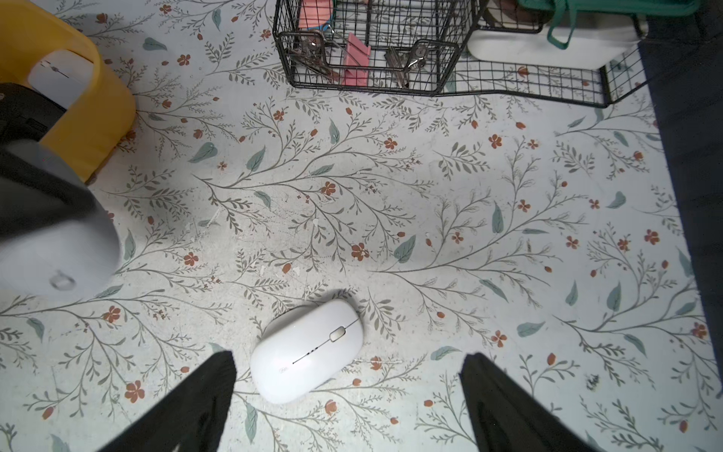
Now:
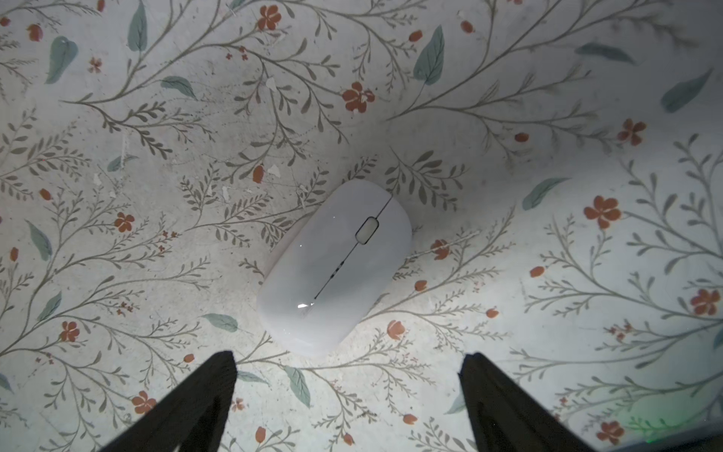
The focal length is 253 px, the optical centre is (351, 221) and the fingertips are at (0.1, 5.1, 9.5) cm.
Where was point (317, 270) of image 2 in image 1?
[300, 346]
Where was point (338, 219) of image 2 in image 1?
[323, 319]
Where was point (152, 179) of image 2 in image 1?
[221, 242]
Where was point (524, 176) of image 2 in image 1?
[436, 338]
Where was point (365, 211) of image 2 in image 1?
[340, 321]
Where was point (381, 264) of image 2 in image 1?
[337, 358]
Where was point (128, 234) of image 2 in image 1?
[189, 267]
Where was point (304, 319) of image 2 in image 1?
[279, 375]
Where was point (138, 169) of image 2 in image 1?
[216, 232]
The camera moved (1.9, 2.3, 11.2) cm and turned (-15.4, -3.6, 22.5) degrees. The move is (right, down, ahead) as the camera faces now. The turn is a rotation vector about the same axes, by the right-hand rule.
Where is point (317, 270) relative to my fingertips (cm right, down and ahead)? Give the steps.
Same point in image 1: (300, 346)
Lens distortion: small, but non-square pixels can throw off triangulation
Estimated depth ≈ 14.0 cm
Right of the camera ≈ -1.9 cm
Down from the camera ≈ 2.5 cm
Offset = (right, down, depth) - fingertips = (-1.9, 2.5, 14.0) - (0.1, 5.1, 9.5) = (-2.0, -2.6, 4.5) cm
Between the fingers? no
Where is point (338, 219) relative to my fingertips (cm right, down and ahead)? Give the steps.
Same point in image 1: (323, 319)
Lens distortion: small, but non-square pixels can throw off triangulation
Estimated depth ≈ 14.6 cm
Right of the camera = (x - centre x) · depth / focal length = (338 - 351) · 14.6 / 253 = -0.8 cm
Down from the camera = (y - centre y) · depth / focal length = (219 - 221) · 14.6 / 253 = -0.1 cm
Offset = (right, down, depth) - fingertips = (-0.8, -0.1, 14.6) - (0.1, 5.1, 9.5) = (-0.9, -5.2, 5.1) cm
Between the fingers? no
